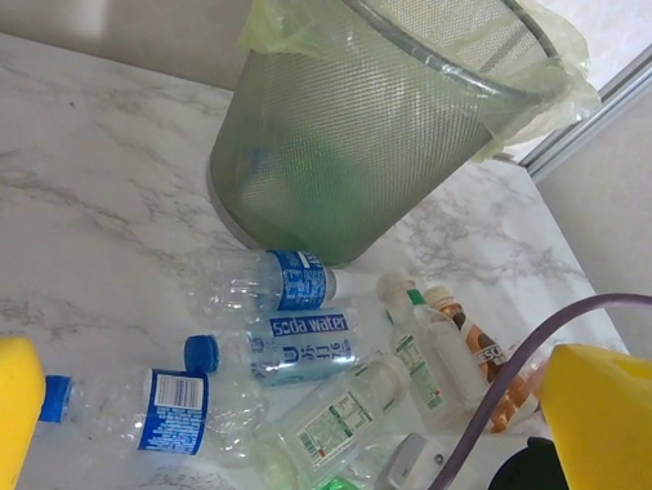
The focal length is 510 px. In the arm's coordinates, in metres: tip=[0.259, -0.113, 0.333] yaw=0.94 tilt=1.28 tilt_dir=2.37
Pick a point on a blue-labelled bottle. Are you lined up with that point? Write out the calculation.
Blue-labelled bottle: pixel (286, 347)
Spot straight below the gripper: below the picture
Offset right in the picture ≈ 0.123 m
Offset up in the picture ≈ 0.152 m
Picture right, in the arm's axes = (cos(yaw), sin(yaw)) = (cos(0.94), sin(0.94)) = (0.590, 0.808)
Picture up, in the arm's axes = (-sin(yaw), cos(yaw)) = (-0.808, 0.590)
Move = offset right × picture right + offset up × picture up = 0.123 × (0.590, 0.808) + 0.152 × (-0.808, 0.590) = (-0.050, 0.189) m
New position = tip + move = (0.259, -0.113) + (-0.050, 0.189) = (0.209, 0.076) m
Length of the move = √((-0.050)² + 0.189²) = 0.196 m
Lined up (within 0.02 m)? 0.196 ≥ 0.02, so no
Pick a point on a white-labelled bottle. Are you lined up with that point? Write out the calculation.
White-labelled bottle: pixel (302, 451)
Spot straight below the gripper: below the picture
Offset right in the picture ≈ 0.137 m
Offset up in the picture ≈ 0.072 m
Picture right, in the arm's axes = (cos(yaw), sin(yaw)) = (cos(0.94), sin(0.94)) = (0.590, 0.808)
Picture up, in the arm's axes = (-sin(yaw), cos(yaw)) = (-0.808, 0.590)
Move = offset right × picture right + offset up × picture up = 0.137 × (0.590, 0.808) + 0.072 × (-0.808, 0.590) = (0.023, 0.153) m
New position = tip + move = (0.259, -0.113) + (0.023, 0.153) = (0.282, 0.040) m
Length of the move = √(0.023² + 0.153²) = 0.155 m
Lined up (within 0.02 m)? 0.155 ≥ 0.02, so no
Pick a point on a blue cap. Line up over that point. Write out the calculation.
Blue cap: pixel (58, 386)
Spot straight below the gripper: below the picture
Offset right in the picture ≈ -0.037 m
Offset up in the picture ≈ 0.094 m
Picture right, in the arm's axes = (cos(yaw), sin(yaw)) = (cos(0.94), sin(0.94)) = (0.590, 0.808)
Picture up, in the arm's axes = (-sin(yaw), cos(yaw)) = (-0.808, 0.590)
Move = offset right × picture right + offset up × picture up = -0.037 × (0.590, 0.808) + 0.094 × (-0.808, 0.590) = (-0.098, 0.026) m
New position = tip + move = (0.259, -0.113) + (-0.098, 0.026) = (0.161, -0.087) m
Length of the move = √((-0.098)² + 0.026²) = 0.101 m
Lined up to begin with (within 0.02 m)? 0.101 ≥ 0.02, so no
